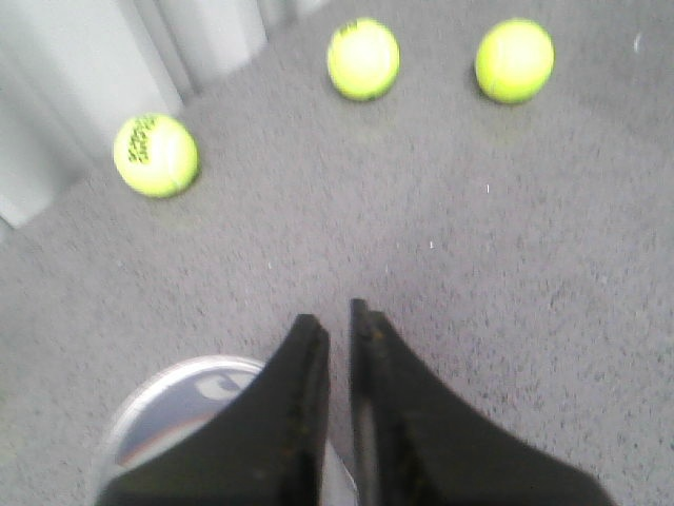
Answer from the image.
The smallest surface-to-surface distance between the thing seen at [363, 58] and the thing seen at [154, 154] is 0.141 m.
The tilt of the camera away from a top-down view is 29 deg.
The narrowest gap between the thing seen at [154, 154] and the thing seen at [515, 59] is 0.264 m.
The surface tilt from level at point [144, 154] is 24 deg.
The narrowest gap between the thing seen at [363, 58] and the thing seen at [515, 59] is 0.070 m.
